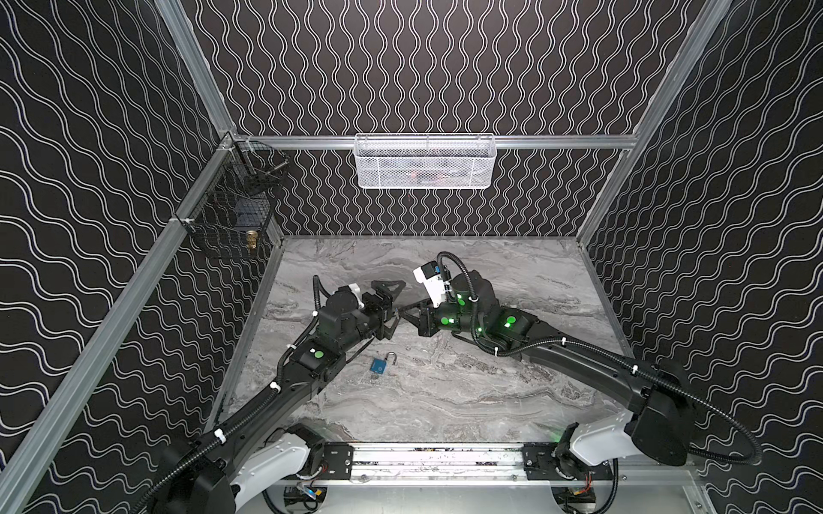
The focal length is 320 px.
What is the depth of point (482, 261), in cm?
115.8
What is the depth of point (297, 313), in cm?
102.0
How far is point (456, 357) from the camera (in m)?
0.929
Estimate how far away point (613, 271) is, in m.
1.077
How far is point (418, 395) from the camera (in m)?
0.861
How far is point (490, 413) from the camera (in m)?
0.839
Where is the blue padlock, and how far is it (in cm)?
(378, 366), 90.2 cm
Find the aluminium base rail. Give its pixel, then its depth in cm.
(346, 464), 75.1 cm
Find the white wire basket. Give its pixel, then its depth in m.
(463, 164), 0.958 m
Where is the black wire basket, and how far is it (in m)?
(230, 218), 0.945 m
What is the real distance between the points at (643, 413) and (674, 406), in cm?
3.8
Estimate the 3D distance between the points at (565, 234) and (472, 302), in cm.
87.8
